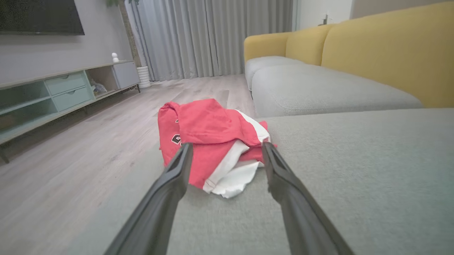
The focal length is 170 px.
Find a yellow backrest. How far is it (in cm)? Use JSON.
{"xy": [390, 47], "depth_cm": 79.1}
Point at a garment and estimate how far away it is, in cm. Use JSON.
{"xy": [227, 135], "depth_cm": 26.6}
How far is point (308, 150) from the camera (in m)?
0.306
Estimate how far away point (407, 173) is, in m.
0.232
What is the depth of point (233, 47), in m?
3.385
